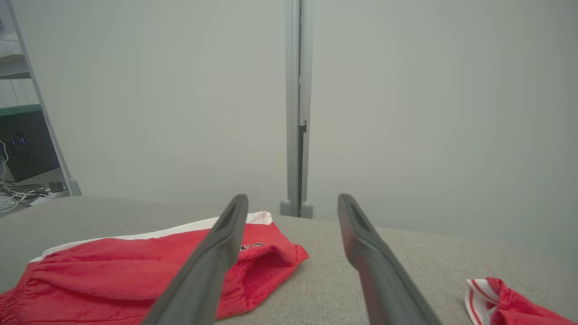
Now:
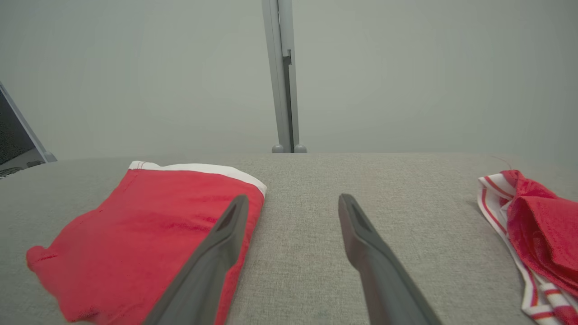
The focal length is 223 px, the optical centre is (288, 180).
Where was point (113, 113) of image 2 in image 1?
[140, 154]
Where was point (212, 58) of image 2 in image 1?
[236, 120]
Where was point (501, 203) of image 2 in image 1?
[488, 306]
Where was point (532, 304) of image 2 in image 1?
out of view
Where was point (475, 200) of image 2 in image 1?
[463, 300]
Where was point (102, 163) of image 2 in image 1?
[123, 207]
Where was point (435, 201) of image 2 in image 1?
[426, 295]
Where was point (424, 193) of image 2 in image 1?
[416, 284]
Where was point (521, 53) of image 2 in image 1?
[520, 142]
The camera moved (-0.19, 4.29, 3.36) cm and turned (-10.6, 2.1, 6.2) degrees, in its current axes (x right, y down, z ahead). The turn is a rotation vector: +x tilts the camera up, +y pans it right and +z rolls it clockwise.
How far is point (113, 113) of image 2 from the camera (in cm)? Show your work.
In image 1: (140, 154)
Lens distortion: small
With the camera's turn undone = (140, 154) rotated by (10.6, -2.1, -6.2) degrees = (118, 128)
Parallax in y = 128 - 113 = 15 px
Pixels from centre = 128 - 180 = -52 px
Depth = (focal length × move down - pixels from centre × move ahead) / parallax = (223 × 4.29 - (-52) × 3.36) / 15 = (956.67 - (-174.72)) / 15 = 1131.39 / 15 = 75.4 cm
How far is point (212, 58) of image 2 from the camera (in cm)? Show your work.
In image 1: (236, 120)
Lens distortion: small
With the camera's turn undone = (236, 120) rotated by (10.6, -2.1, -6.2) degrees = (214, 79)
Parallax in y = 79 - 58 = 21 px
Pixels from centre = 79 - 180 = -101 px
Depth = (focal length × move down - pixels from centre × move ahead) / parallax = (223 × 4.29 - (-101) × 3.36) / 21 = (956.67 - (-339.36)) / 21 = 1296.03 / 21 = 61.7 cm
